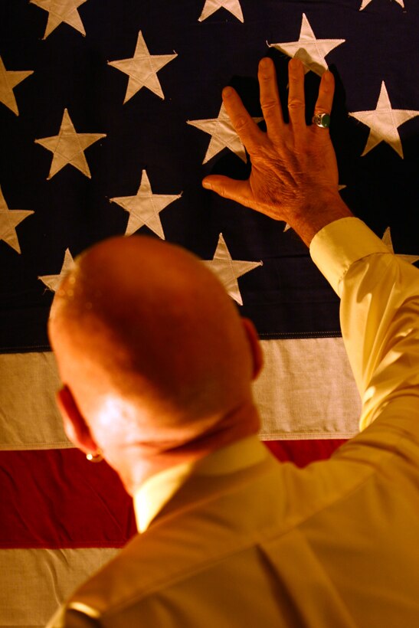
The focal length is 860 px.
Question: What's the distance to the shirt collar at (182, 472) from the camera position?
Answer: 76.1 centimetres or so.

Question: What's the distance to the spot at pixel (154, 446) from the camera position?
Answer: 75.3 centimetres or so.

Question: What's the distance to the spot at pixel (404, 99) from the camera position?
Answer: 113.6 centimetres or so.

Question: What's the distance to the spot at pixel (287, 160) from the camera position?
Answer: 109.5 centimetres or so.

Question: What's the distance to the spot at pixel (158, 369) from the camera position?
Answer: 71.9 centimetres or so.

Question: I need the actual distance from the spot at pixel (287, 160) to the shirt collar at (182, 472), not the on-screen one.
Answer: I'd say 49.0 centimetres.

